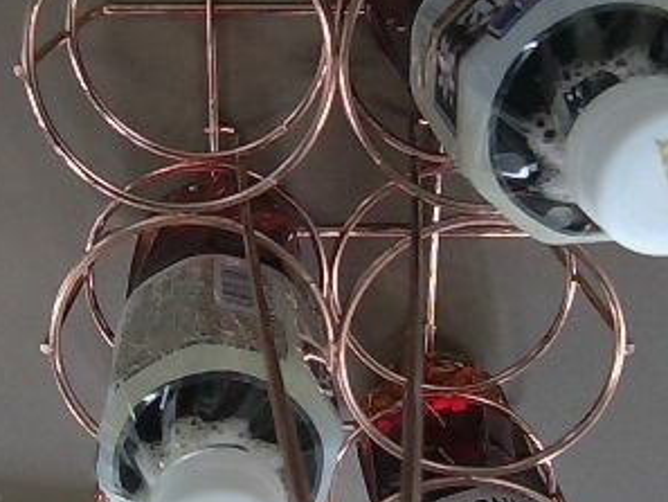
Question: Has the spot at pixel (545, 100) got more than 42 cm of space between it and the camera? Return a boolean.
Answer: false

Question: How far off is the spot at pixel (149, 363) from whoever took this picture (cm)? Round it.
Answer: 29 cm

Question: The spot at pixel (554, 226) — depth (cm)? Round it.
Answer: 26 cm

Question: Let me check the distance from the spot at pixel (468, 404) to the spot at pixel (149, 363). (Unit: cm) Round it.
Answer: 17 cm

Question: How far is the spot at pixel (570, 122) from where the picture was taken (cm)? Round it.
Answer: 24 cm

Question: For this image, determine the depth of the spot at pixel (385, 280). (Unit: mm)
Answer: 432 mm

